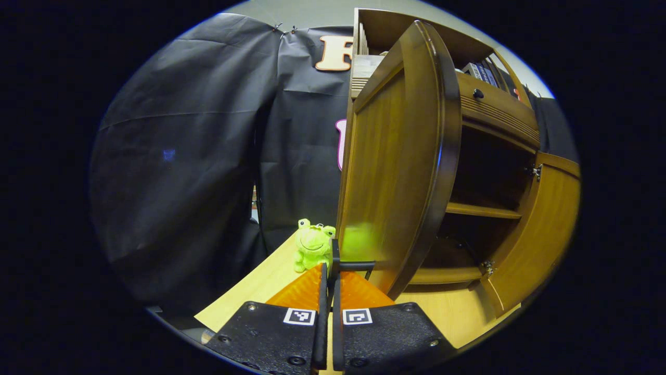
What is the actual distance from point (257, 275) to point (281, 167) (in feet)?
1.692

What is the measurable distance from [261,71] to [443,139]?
741 mm

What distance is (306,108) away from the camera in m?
0.687

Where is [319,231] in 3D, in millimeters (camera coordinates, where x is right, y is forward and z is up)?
(-40, 509, -152)

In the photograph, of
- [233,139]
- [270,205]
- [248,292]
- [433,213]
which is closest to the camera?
[433,213]

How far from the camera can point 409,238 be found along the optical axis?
82mm

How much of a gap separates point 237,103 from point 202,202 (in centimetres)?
40.4

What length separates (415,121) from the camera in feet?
0.264

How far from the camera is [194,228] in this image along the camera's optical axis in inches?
15.37

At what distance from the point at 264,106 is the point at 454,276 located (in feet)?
3.213

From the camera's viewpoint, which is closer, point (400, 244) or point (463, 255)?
point (400, 244)

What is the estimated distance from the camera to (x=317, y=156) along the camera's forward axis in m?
0.762

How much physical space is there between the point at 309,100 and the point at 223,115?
1.338 feet

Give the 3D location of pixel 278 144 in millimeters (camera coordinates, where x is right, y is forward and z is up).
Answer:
(-235, 677, 224)

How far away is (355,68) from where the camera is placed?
27.0 cm

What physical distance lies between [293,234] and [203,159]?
23.61 inches

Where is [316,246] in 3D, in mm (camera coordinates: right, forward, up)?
(-48, 484, -199)

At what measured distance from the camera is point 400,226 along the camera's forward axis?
0.096 metres

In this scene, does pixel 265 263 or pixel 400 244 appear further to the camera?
pixel 265 263

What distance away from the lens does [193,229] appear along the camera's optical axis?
1.268 feet

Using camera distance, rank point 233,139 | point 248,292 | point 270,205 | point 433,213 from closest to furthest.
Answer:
1. point 433,213
2. point 248,292
3. point 233,139
4. point 270,205

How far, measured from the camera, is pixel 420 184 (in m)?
0.078

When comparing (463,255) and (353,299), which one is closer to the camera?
(353,299)
